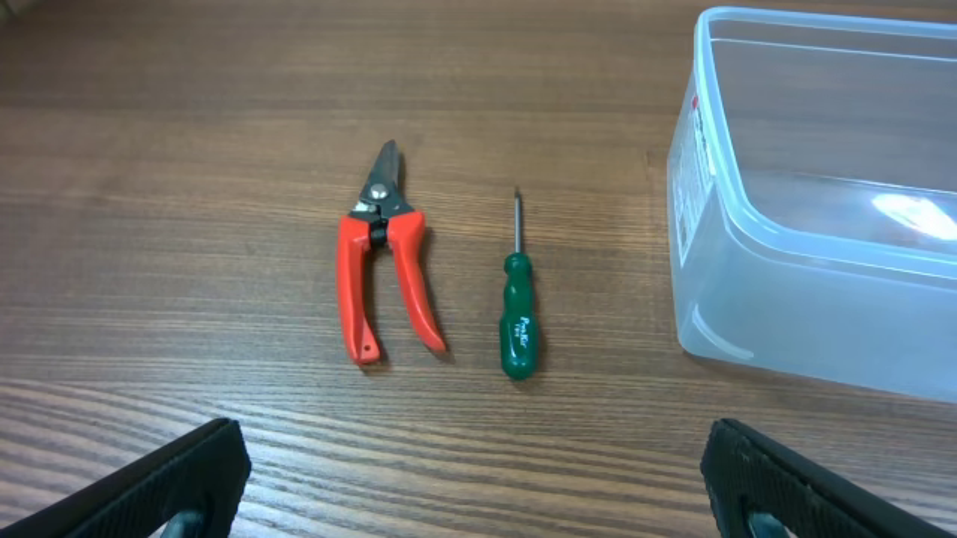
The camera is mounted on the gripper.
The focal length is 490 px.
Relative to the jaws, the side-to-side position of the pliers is 56 millimeters to the left.
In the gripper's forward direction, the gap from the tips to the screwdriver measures 128 millimeters.
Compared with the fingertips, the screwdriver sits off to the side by 20 millimeters to the right.
